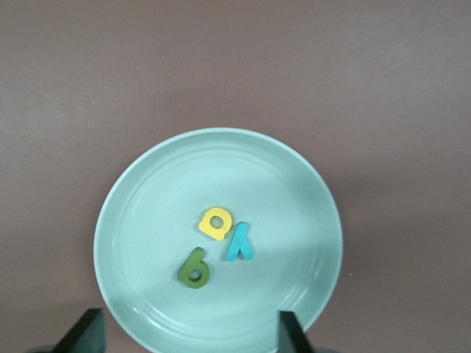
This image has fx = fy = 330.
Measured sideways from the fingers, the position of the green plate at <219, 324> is 1.6 cm to the right.
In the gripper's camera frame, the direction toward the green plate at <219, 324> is down.
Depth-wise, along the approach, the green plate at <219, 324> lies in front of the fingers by 11.9 cm.
